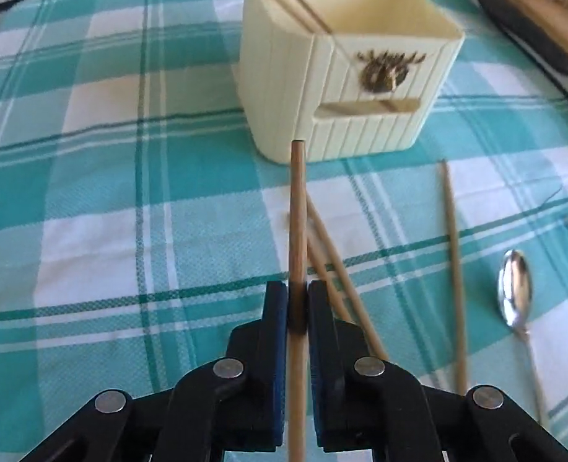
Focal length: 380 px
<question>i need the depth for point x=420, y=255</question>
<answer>28.8 centimetres, roughly.</answer>
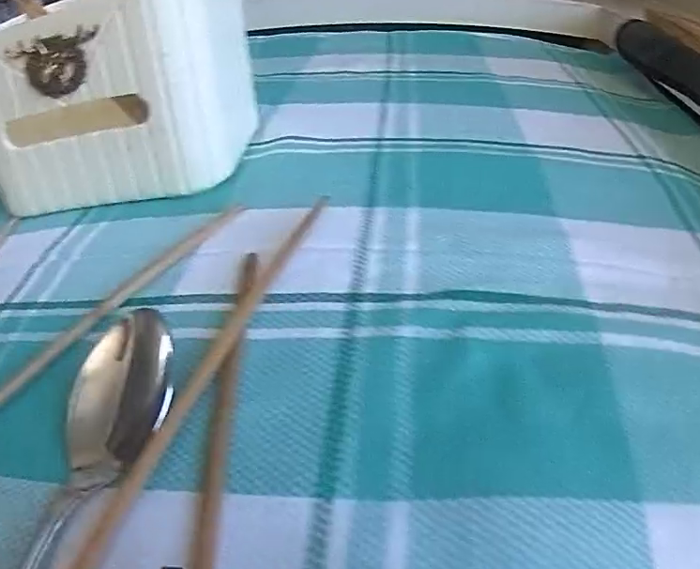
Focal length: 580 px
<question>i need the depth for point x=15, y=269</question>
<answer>28.2 centimetres, roughly.</answer>
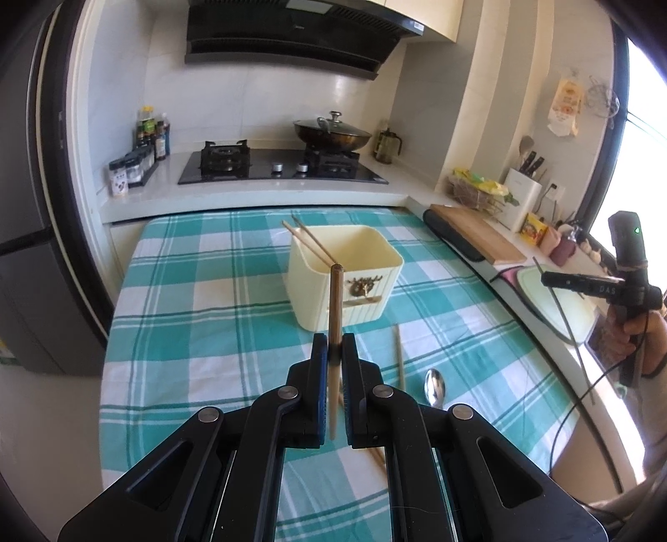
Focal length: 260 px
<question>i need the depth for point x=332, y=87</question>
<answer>102.4 centimetres, roughly.</answer>
